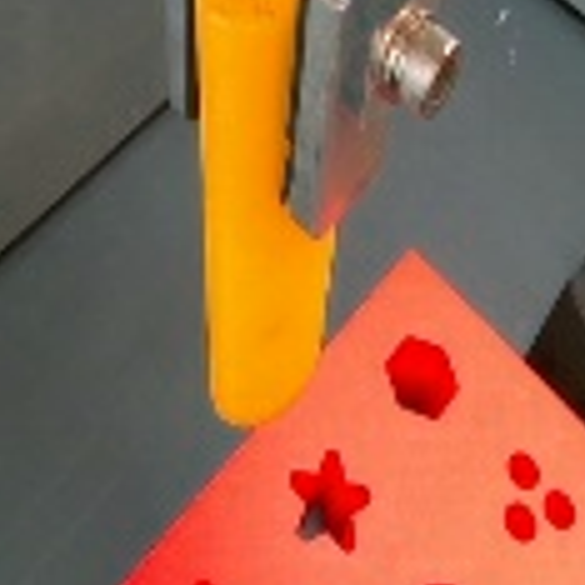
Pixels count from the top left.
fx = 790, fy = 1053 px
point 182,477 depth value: 15.9 inches
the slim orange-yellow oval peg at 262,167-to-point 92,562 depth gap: 9.1 inches
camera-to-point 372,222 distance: 19.3 inches
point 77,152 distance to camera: 18.3 inches
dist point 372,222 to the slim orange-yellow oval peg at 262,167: 13.6 inches
